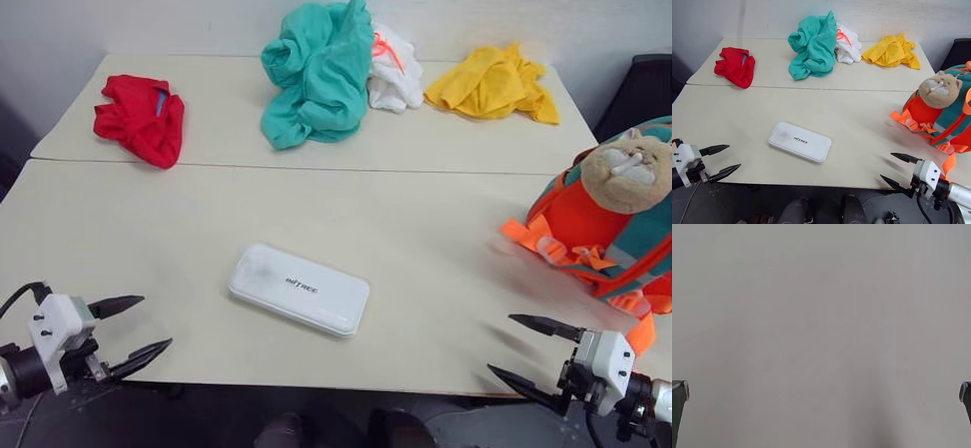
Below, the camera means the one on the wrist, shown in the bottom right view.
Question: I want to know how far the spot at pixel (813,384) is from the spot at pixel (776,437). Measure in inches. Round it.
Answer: I get 1 inch.

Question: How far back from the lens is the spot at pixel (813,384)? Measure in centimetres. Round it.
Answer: It's 15 centimetres away.

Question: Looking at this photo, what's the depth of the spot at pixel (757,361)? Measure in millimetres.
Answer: Looks like 148 millimetres.

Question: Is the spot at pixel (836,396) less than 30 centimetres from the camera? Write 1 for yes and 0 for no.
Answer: 1

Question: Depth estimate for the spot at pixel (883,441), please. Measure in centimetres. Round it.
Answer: Estimated at 13 centimetres.

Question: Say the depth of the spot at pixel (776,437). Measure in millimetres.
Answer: Somewhere near 129 millimetres.

